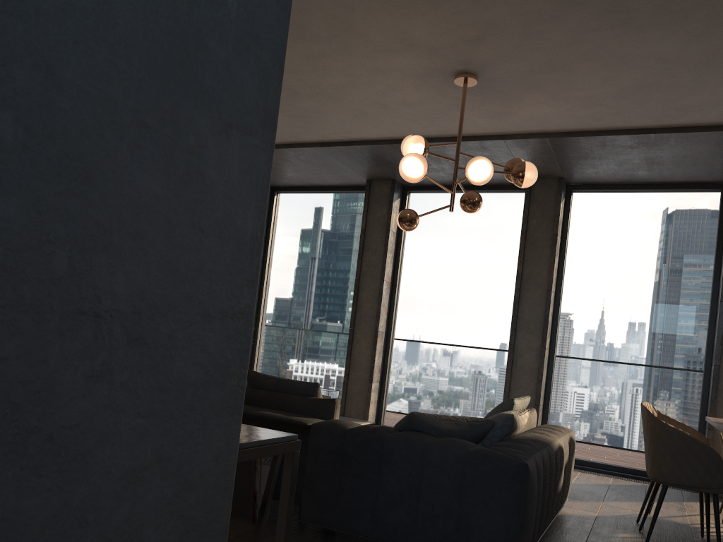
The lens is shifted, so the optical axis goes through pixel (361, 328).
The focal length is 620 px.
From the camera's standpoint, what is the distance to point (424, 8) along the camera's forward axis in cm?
374

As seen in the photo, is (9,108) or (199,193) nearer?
(9,108)

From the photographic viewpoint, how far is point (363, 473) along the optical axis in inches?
120

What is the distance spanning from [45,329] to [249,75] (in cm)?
41

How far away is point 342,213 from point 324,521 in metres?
5.41

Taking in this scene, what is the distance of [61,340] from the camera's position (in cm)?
56

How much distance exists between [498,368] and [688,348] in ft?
6.23

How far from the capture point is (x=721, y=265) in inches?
237

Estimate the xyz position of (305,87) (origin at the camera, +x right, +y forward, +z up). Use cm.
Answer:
(-46, 511, 197)

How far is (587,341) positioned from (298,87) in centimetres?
389

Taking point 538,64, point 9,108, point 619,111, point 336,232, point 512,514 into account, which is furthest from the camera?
point 336,232

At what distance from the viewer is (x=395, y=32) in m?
4.06

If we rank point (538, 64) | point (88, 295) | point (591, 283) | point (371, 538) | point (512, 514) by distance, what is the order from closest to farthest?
point (88, 295), point (512, 514), point (371, 538), point (538, 64), point (591, 283)

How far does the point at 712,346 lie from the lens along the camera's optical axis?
607 centimetres

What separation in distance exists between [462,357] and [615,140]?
9.33ft

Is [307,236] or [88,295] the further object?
[307,236]

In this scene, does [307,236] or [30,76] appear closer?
[30,76]

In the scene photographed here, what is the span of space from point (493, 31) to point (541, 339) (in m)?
3.46

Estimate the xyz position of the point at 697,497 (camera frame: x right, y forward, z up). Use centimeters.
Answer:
(302, 560, -152)

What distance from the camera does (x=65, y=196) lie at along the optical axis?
1.80ft

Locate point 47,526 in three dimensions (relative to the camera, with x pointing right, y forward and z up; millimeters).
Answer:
(-282, 561, -178)

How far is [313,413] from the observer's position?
3.48 m

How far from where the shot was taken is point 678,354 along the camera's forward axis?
622 cm
